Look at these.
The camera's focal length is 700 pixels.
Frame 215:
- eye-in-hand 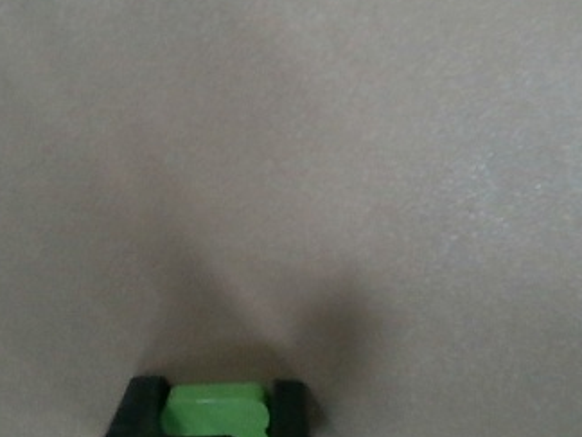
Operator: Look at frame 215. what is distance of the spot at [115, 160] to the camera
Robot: The range from the camera to the spot at [115, 160] is 0.144 metres.
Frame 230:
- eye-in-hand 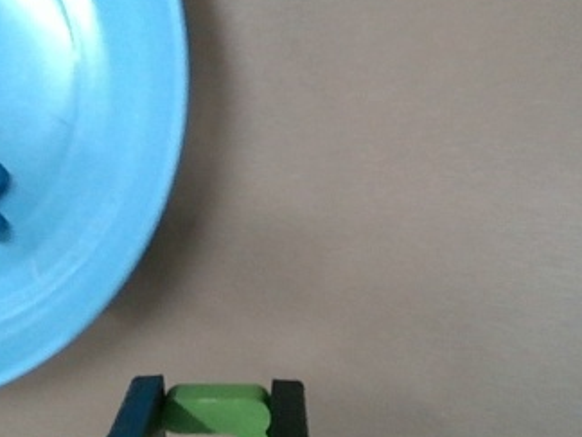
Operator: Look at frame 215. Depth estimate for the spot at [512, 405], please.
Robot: The range from the camera to the spot at [512, 405] is 0.158 metres.
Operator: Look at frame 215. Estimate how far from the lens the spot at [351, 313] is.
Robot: The spot at [351, 313] appears at a camera distance of 0.152 metres.
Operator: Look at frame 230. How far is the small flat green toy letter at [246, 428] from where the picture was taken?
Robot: As far as I can tell, the small flat green toy letter at [246, 428] is 0.155 metres from the camera.
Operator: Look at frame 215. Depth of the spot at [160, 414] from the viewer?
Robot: In camera coordinates, the spot at [160, 414] has a depth of 0.152 metres.
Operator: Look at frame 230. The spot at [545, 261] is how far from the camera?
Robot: The spot at [545, 261] appears at a camera distance of 0.216 metres.
